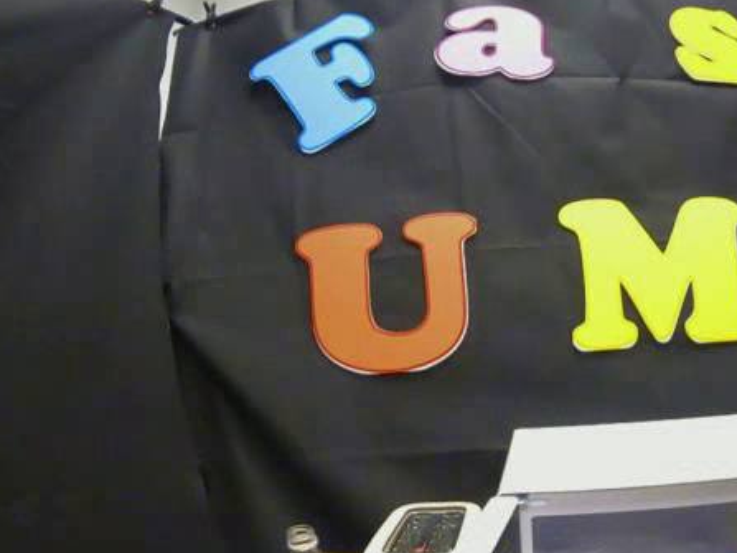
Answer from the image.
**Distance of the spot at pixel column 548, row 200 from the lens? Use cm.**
From the viewpoint of this photo, the spot at pixel column 548, row 200 is 92.3 centimeters away.

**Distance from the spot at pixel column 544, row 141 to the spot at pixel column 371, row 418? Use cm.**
The distance from the spot at pixel column 371, row 418 to the spot at pixel column 544, row 141 is 67.2 centimeters.

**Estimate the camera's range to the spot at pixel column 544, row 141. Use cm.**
The spot at pixel column 544, row 141 lies at roughly 94.5 centimeters from the camera.

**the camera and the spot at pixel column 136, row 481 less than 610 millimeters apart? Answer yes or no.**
no

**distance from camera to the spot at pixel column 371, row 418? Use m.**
The spot at pixel column 371, row 418 is at a depth of 0.903 meters.

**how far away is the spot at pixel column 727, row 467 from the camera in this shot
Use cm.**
Seen from the camera, the spot at pixel column 727, row 467 lies at a depth of 39.8 centimeters.

